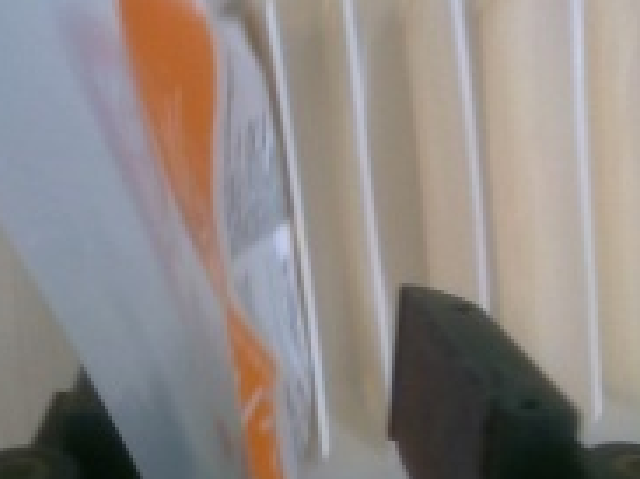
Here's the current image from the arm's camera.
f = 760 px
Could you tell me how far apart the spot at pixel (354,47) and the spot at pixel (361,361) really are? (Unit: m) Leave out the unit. 0.107
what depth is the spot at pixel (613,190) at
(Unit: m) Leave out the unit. 0.259
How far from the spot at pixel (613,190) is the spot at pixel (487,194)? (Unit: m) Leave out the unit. 0.039
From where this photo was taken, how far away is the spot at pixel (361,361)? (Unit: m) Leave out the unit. 0.272
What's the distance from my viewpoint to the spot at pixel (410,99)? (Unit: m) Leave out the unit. 0.261
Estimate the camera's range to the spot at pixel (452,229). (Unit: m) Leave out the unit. 0.262
